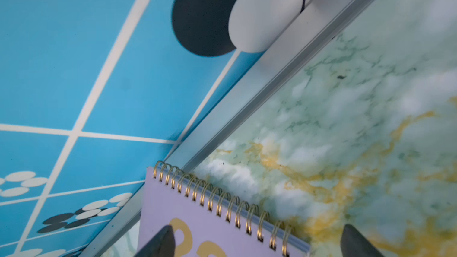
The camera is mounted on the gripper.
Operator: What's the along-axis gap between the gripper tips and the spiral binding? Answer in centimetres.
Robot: 6.5 centimetres
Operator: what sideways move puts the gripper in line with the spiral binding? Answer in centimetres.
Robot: left 6.3 centimetres
